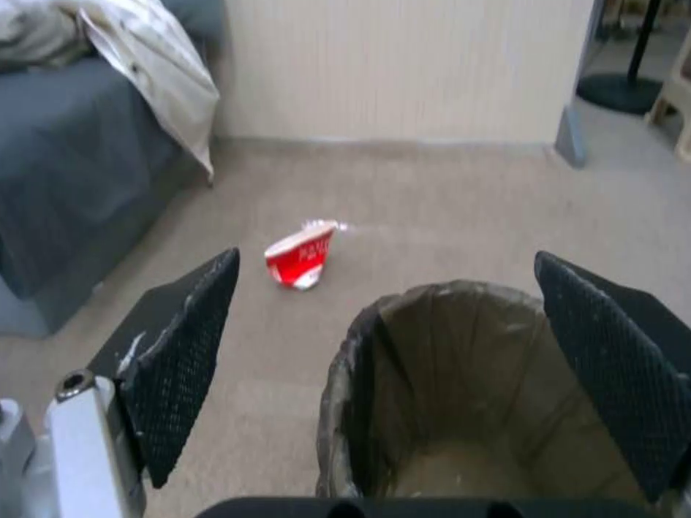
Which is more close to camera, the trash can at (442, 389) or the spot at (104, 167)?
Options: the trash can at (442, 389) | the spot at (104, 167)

the trash can at (442, 389)

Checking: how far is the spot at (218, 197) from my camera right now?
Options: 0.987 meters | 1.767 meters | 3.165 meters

0.987 meters

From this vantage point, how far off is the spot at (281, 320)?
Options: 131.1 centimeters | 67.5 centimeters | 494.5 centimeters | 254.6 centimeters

67.5 centimeters

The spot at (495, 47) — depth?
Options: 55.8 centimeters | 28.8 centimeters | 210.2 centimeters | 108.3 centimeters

108.3 centimeters

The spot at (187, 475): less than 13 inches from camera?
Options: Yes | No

No

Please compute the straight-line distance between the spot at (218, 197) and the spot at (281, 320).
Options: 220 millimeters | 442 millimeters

442 millimeters

